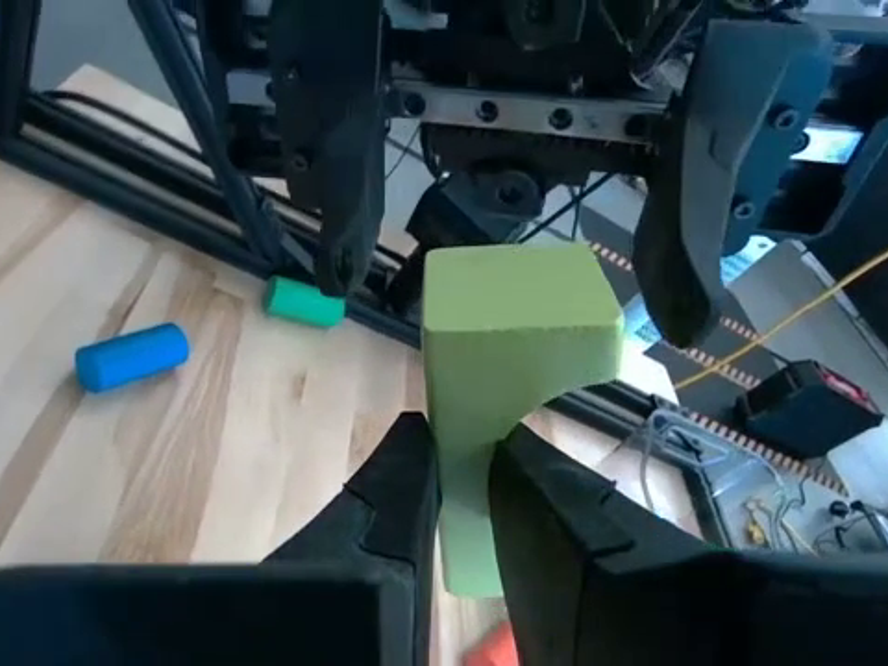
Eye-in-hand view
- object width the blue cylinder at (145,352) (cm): 3
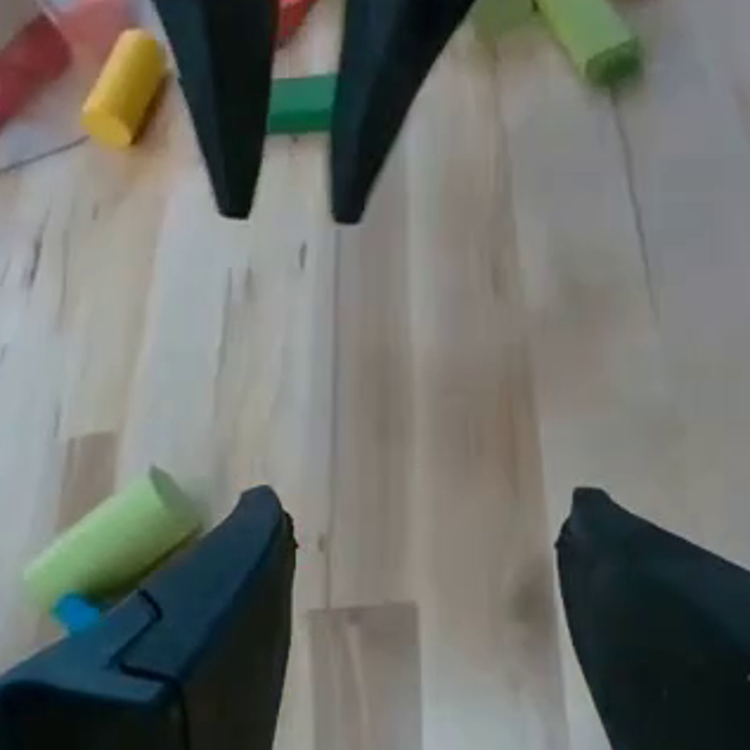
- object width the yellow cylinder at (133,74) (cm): 3
